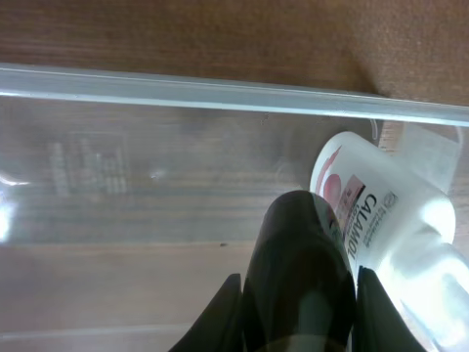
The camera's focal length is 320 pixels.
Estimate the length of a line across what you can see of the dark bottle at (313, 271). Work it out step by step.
True size ~ 2.8 cm
Edge pixels: (248, 271), (349, 271)
Apparent size = 349 - 248 = 101 px
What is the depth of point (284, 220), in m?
0.098
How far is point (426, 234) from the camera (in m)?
0.125
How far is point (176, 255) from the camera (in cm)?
22.8
